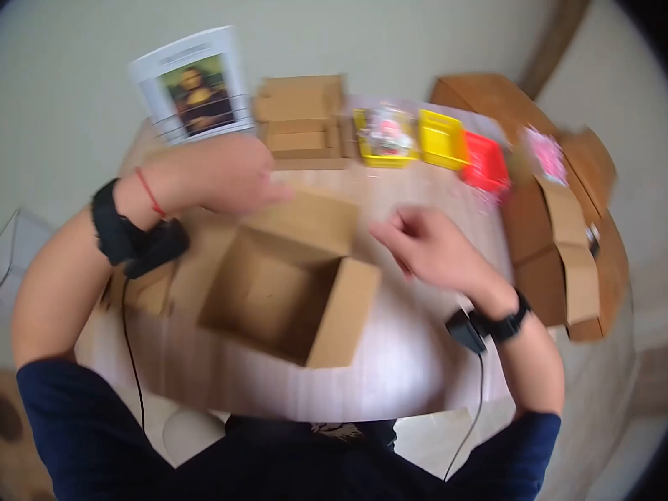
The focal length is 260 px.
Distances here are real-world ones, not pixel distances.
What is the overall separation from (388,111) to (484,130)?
43.6cm

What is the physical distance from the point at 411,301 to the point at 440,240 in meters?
0.25

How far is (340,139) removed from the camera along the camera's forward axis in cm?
53.9

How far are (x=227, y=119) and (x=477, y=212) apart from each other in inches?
25.44

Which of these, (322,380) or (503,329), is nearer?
(503,329)

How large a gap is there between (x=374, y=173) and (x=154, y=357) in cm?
60.7

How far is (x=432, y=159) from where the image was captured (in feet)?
1.86

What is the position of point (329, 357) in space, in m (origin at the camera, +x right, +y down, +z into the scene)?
(-0.004, 0.122, 0.276)

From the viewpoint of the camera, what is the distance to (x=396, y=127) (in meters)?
0.47

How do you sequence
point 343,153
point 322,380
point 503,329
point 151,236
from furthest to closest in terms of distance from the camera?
point 343,153, point 322,380, point 503,329, point 151,236

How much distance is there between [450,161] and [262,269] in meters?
0.49

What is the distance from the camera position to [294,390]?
397 millimetres

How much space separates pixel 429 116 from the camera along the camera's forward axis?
0.58 m

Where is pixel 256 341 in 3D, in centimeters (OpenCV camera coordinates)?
(-13.2, 15.7, 41.3)

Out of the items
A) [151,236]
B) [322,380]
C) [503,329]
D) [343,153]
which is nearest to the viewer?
[151,236]

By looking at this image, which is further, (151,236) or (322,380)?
(322,380)

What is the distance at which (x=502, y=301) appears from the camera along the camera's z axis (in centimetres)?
21.4

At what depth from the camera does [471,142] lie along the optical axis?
579mm

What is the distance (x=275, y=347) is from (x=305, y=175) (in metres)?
0.35

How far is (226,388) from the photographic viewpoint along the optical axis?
388mm

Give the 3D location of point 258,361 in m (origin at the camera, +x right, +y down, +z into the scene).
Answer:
(-0.127, 0.192, 0.404)

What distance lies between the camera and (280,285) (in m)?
0.44
